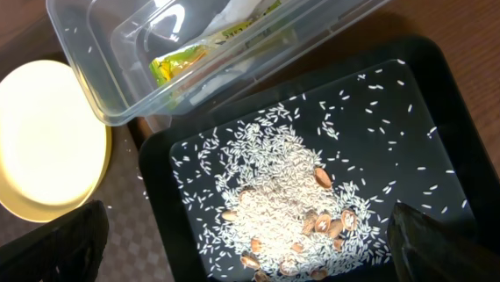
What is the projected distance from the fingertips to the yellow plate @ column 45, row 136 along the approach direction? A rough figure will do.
9 in forward.
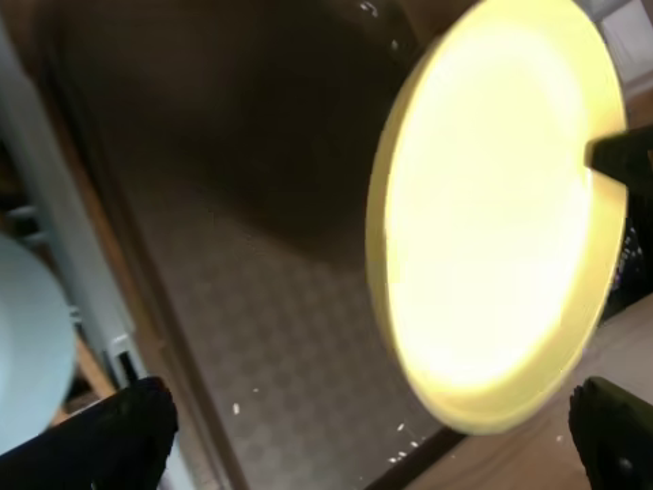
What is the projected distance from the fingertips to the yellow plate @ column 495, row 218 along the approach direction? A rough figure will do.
5 in forward.
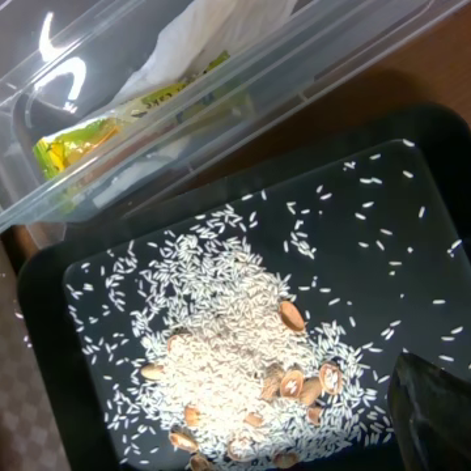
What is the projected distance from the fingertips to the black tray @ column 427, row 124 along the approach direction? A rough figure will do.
6 in forward.
